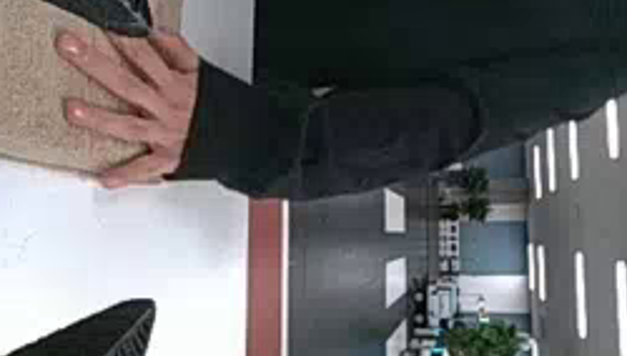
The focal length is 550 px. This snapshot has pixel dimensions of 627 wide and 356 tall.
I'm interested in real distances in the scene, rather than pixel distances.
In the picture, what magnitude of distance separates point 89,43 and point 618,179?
21.620ft

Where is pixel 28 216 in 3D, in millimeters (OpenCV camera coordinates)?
(-162, 22, 328)

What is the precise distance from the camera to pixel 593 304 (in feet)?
23.600

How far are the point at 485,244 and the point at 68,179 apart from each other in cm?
1116.9

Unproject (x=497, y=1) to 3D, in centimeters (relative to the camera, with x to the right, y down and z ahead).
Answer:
(20.7, -19.9, 58.8)

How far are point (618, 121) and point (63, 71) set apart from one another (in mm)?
6516

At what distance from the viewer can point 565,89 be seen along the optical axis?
0.589 meters

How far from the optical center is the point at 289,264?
3.301 m

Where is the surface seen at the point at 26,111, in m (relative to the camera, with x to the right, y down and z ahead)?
(-0.157, -0.037, 0.315)

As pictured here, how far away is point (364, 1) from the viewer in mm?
647

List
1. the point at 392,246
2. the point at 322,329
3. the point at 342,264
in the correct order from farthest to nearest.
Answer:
1. the point at 392,246
2. the point at 342,264
3. the point at 322,329

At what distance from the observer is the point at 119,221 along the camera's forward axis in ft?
1.328

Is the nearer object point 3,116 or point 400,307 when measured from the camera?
point 3,116

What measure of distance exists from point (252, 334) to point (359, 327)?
263.2 centimetres

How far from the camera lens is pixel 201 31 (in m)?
0.525

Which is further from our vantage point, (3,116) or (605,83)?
(605,83)

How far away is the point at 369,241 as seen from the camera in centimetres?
574.1

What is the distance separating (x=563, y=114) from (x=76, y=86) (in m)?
0.506

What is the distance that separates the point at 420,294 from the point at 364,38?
9638mm

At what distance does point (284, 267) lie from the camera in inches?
125.51

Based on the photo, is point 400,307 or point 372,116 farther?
point 400,307

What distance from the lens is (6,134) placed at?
0.302m

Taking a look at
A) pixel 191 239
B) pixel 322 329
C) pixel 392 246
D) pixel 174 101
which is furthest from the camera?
pixel 392 246
